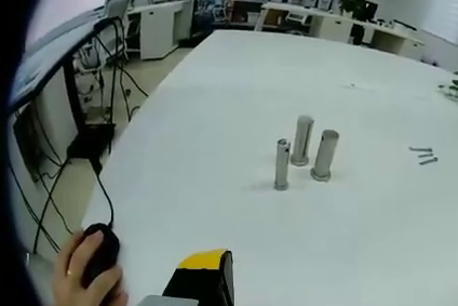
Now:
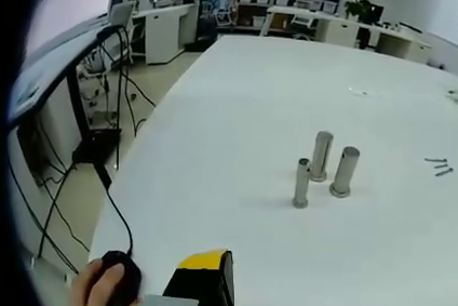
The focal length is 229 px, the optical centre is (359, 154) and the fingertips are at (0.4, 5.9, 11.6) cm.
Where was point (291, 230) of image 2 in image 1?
[270, 212]
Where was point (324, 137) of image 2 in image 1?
[305, 122]
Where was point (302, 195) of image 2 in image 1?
[283, 177]
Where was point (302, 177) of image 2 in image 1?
[282, 159]
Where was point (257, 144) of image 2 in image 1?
[243, 131]
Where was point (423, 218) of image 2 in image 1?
[406, 205]
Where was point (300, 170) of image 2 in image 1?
[279, 151]
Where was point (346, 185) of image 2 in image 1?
[326, 169]
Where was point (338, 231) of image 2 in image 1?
[317, 214]
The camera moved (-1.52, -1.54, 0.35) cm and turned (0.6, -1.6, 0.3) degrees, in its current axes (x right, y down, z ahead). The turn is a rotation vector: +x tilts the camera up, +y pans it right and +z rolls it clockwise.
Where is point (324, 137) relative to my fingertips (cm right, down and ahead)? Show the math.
In image 1: (305, 122)
Lens distortion: too large to triangulate
Depth by eye ≈ 26.2 cm
Right of the camera = (x − centre x) × depth / focal length = (324 − 359) × 26.2 / 229 = -4.0 cm
Down from the camera = (y − centre y) × depth / focal length = (137 − 154) × 26.2 / 229 = -1.9 cm
From the fingertips = (right, down, depth) − fingertips = (-4.0, -1.9, 26.2) − (0.4, 5.9, 11.6) = (-4.4, -7.8, 14.6) cm
Is that point where the fingertips would close? no
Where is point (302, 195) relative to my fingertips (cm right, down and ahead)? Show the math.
In image 1: (283, 177)
Lens distortion: small
With the camera's turn undone = (283, 177) rotated by (-0.6, 1.6, -0.3) degrees = (290, 180)
Parallax in y = 180 − 195 = -15 px
Pixels from centre = 180 − 154 = 26 px
Depth = (focal length × move down − pixels from centre × move ahead) / parallax = (229 × (-1.54) − 26 × 0.35) / (-15) = (-352.66 − 9.1) / (-15) = -361.76 / (-15) = 24.1 cm
Right of the camera = (x − centre x) × depth / focal length = (302 − 359) × 24.1 / 229 = -6.0 cm
Down from the camera = (y − centre y) × depth / focal length = (195 − 154) × 24.1 / 229 = 4.3 cm
From the fingertips = (right, down, depth) − fingertips = (-6.0, 4.3, 24.1) − (0.4, 5.9, 11.6) = (-6.4, -1.6, 12.5) cm
Is that point where the fingertips would close? no
